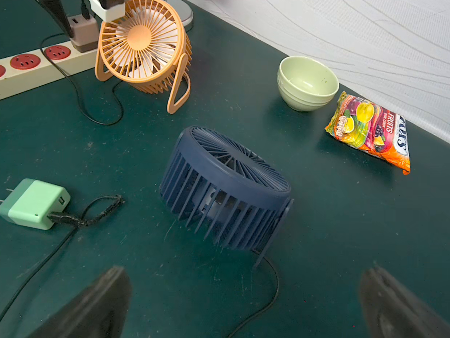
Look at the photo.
**Question:** Viewed upside down, would the orange desk fan seen at (142, 40) look higher in the photo than the mint-green adapter seen at (33, 202)?
**Answer:** no

**Question:** Which side of the orange desk fan seen at (142, 40), left or right from the camera's view, is nearer to the mint-green adapter seen at (33, 202) for a hand to reach in?
**Answer:** left

**Question:** To push the orange desk fan seen at (142, 40) toward the mint-green adapter seen at (33, 202), should I put my hand on the left or right side of the orange desk fan seen at (142, 40), as seen from the camera?
**Answer:** right

**Question:** With scissors working up from the picture's bottom, which of the mint-green adapter seen at (33, 202) or the orange desk fan seen at (142, 40) do they reach first?
**Answer:** the mint-green adapter

